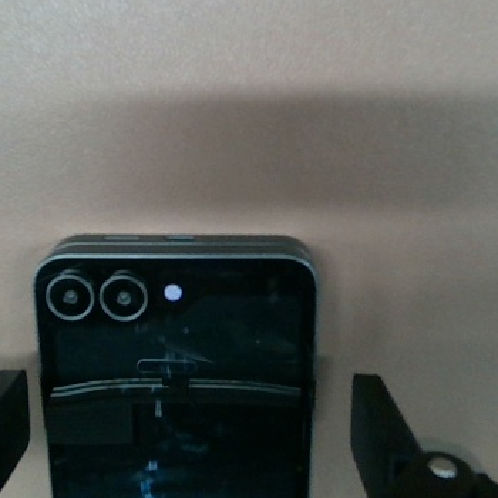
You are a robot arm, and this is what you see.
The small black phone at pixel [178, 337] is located 3.2 cm from the end effector's fingertips.
